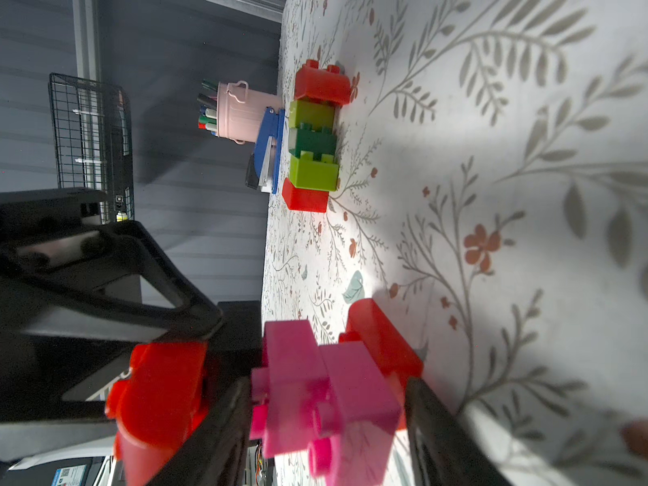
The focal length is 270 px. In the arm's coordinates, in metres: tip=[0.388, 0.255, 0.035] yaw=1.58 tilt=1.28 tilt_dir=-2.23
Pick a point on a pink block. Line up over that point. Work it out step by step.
Pink block: pixel (357, 416)
Spot straight below the gripper: (335, 394)
Gap right in the picture ≈ 0.014 m
Gap up in the picture ≈ -0.001 m
Picture right, in the arm's axes = (cos(yaw), sin(yaw)) = (cos(1.58), sin(1.58)) = (-0.009, 1.000)
Picture up, in the arm's axes = (-sin(yaw), cos(yaw)) = (-1.000, -0.009)
Move = gap right × picture right + gap up × picture up = 0.014 × (-0.009, 1.000) + (-0.001) × (-1.000, -0.009) = (0.001, 0.014) m
Target = tip + move = (0.388, 0.255) + (0.001, 0.014) = (0.389, 0.269) m
Distance to move = √(0.001² + 0.014²) = 0.014 m
Already lined up (within 0.02 m)? 0.014 < 0.02, so yes
